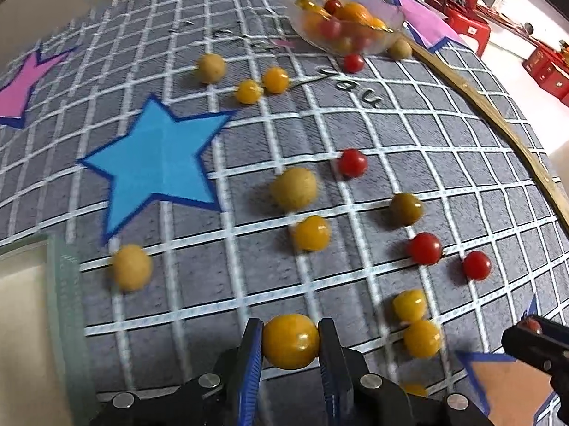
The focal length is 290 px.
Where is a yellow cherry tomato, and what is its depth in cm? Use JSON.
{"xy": [291, 341], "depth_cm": 10.6}
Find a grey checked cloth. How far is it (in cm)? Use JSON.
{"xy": [242, 262], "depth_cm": 16.4}
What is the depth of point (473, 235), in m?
0.186
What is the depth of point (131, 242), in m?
0.161
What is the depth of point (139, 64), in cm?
21.0
